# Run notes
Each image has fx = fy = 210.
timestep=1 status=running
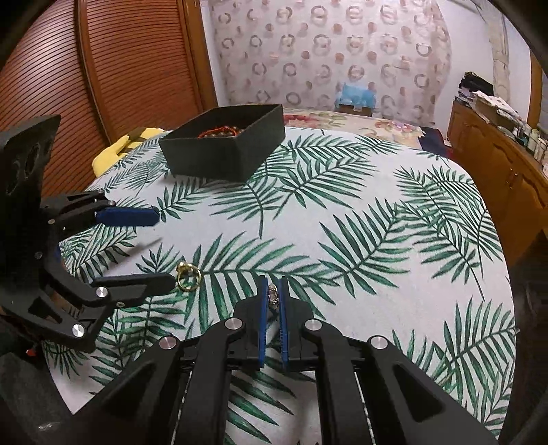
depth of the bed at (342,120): 1094 millimetres
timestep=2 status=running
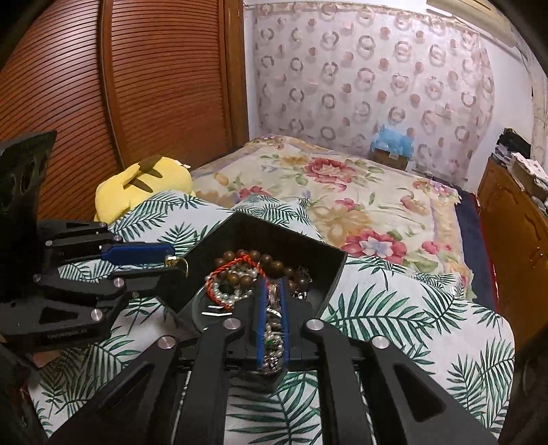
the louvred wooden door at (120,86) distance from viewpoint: 519 millimetres
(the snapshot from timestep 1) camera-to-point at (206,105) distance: 1308 millimetres
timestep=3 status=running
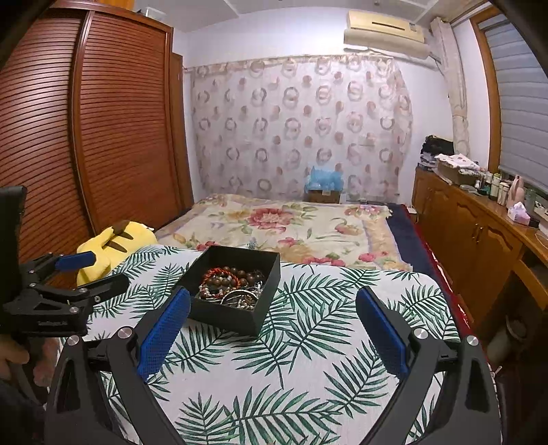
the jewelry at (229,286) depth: 322 millimetres
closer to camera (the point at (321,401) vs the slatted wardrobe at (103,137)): the point at (321,401)
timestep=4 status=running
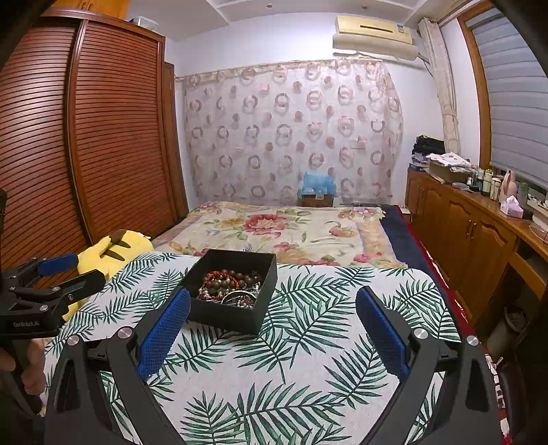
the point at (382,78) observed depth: 1486 millimetres
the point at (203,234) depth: 1165 millimetres
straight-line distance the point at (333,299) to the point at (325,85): 2094 millimetres
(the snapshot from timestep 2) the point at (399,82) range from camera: 1206 millimetres
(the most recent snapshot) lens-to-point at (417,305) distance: 269 millimetres
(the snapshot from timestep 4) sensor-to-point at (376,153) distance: 1832 millimetres
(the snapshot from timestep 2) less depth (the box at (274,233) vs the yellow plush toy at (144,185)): the box
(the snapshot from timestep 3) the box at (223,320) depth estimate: 258 millimetres
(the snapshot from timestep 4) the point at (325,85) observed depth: 1666 millimetres
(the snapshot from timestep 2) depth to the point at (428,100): 1147 millimetres
